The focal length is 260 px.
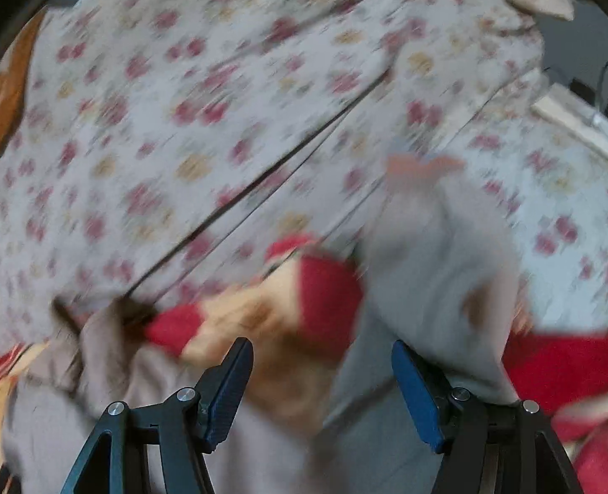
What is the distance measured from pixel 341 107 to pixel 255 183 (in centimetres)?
9.3

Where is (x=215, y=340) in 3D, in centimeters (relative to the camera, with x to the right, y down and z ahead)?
(-7.3, 7.5, 19.2)

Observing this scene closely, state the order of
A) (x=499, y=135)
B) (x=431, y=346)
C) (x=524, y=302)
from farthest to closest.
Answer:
(x=499, y=135) → (x=524, y=302) → (x=431, y=346)

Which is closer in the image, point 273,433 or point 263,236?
point 273,433

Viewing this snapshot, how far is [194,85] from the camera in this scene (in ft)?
0.619

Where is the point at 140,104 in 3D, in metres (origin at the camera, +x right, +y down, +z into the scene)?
(-0.158, -0.144, 0.186)

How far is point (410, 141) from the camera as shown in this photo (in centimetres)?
19.9

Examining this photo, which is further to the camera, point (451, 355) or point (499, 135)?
point (499, 135)

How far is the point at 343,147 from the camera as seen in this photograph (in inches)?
7.70

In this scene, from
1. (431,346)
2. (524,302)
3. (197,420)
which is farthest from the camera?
(524,302)

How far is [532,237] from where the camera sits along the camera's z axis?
12.3cm

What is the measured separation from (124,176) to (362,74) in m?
0.226

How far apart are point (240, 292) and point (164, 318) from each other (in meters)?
0.084

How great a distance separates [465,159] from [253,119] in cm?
18.1

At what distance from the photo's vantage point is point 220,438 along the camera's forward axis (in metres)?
0.062

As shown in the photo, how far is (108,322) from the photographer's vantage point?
0.543 ft

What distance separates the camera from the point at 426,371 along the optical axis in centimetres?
7.9

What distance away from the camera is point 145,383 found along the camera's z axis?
15.6 cm

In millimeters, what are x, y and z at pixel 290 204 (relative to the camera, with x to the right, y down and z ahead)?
(-11, -35, 207)

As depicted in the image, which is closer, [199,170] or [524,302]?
[524,302]

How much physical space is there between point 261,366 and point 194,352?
6.4 cm

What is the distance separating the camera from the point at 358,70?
0.592 feet
